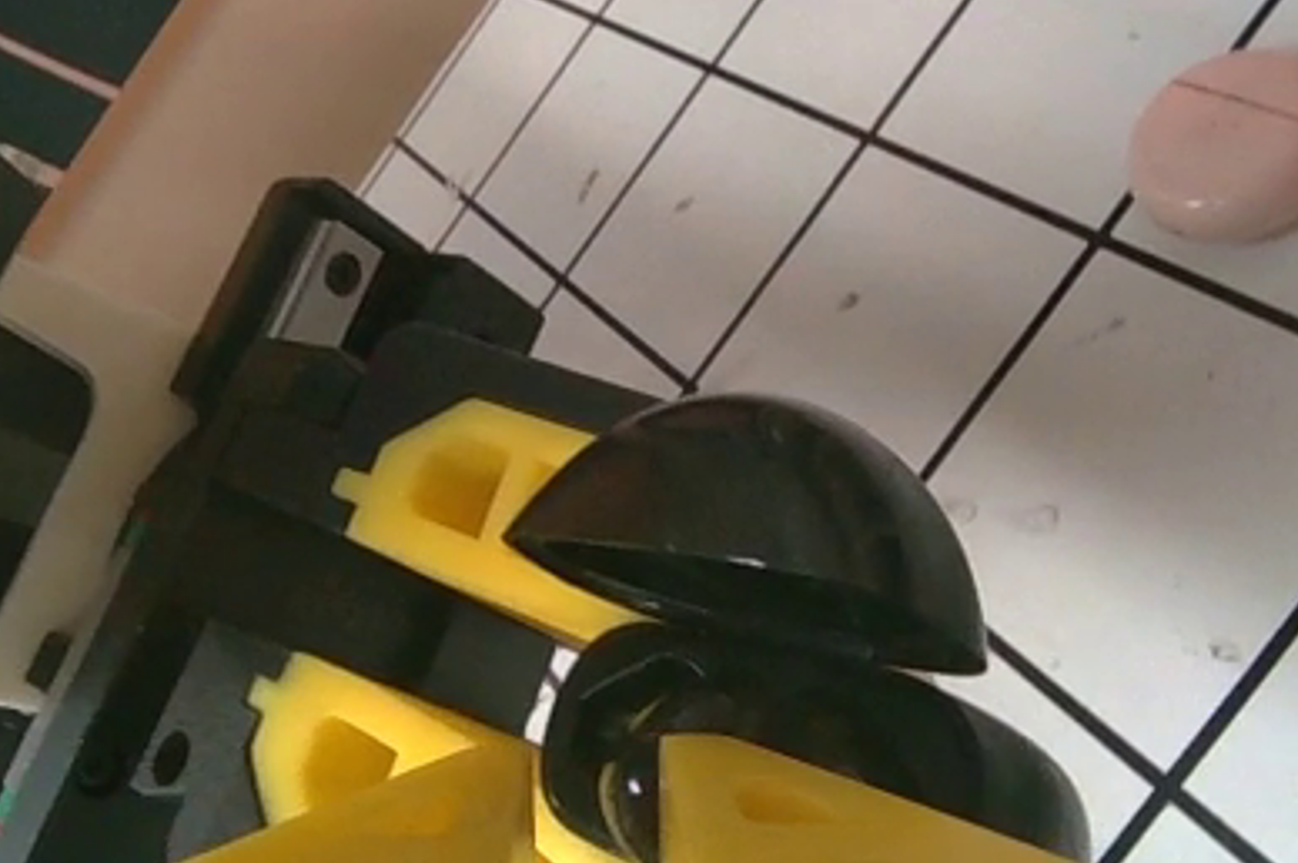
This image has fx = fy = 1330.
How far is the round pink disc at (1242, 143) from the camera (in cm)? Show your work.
Physical span ≈ 4.8 cm
Opposite edges: (1242, 51), (1242, 242)
Apparent span = 242 − 51 = 191 px
Depth = focal length × physical span / apparent span = 1330 × 4.8 / 191 = 33.4 cm
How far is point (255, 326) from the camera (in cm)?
16.8
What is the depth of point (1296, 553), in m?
0.277
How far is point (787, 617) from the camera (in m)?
0.105
